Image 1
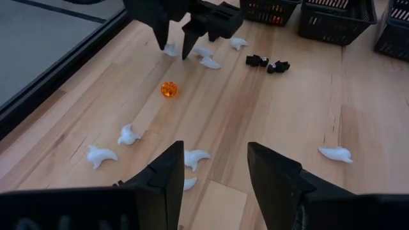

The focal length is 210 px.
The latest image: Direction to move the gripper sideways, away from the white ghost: left.
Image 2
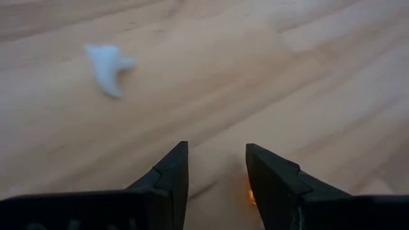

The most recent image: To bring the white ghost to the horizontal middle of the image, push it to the right.
